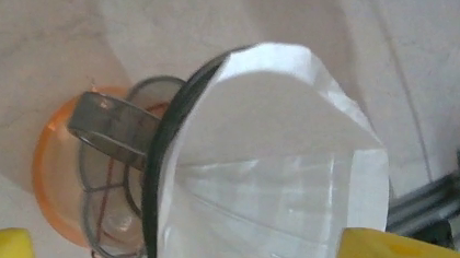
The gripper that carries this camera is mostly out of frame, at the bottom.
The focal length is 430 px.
[INFO] measured fingertip distance to the filter at 276,187: 4.2 inches.
